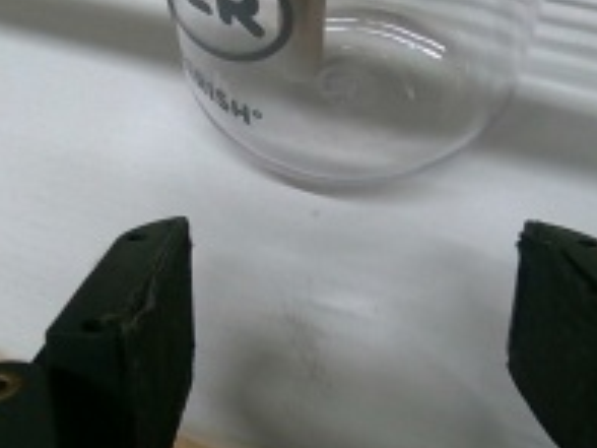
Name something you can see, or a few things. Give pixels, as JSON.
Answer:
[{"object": "clear glass", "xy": [348, 35]}]

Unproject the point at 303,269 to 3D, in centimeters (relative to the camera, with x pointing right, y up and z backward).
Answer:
(0.1, -0.9, -13.5)

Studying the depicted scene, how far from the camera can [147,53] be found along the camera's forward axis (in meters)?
0.170

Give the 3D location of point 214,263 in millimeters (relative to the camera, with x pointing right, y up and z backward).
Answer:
(-17, -8, -134)

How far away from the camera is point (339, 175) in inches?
5.48

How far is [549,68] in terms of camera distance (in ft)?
0.525

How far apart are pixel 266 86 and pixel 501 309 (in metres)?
0.057

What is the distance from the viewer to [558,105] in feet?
0.502

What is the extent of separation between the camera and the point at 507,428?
0.107 m

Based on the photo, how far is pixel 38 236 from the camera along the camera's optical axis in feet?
0.459

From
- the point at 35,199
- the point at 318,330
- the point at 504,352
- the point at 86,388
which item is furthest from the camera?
the point at 35,199

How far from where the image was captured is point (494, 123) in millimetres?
150

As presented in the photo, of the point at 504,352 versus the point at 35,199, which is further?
the point at 35,199

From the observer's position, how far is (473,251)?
129mm

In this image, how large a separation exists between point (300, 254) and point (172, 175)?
0.035 meters

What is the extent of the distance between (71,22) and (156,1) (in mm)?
24

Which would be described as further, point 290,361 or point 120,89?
point 120,89
